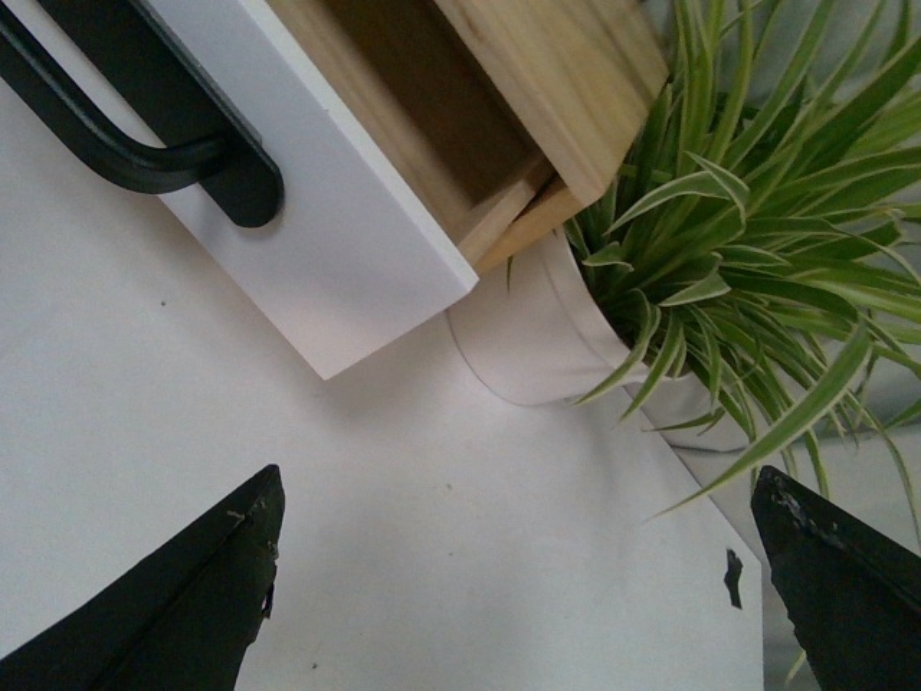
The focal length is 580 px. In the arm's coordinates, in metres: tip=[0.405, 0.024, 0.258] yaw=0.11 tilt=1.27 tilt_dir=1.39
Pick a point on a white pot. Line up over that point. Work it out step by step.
White pot: at (534, 347)
Where the gripper would land: (91, 637)
Error right in the image ≈ 0.191 m
Error up in the image ≈ 0.201 m
Image right, in the arm's axes = (cos(yaw), sin(yaw)) = (cos(0.11), sin(0.11)) = (0.994, 0.110)
Image up, in the arm's axes = (-sin(yaw), cos(yaw)) = (-0.110, 0.994)
Move = error right * image right + error up * image up = 0.191 * (0.994, 0.110) + 0.201 * (-0.110, 0.994) = (0.168, 0.221) m
Goal = tip + move = (0.405, 0.024) + (0.168, 0.221) = (0.573, 0.245) m
Length of the move = sqrt(0.168^2 + 0.221^2) = 0.278 m
Already lined up (within 0.02 m)? 0.278 >= 0.02, so no
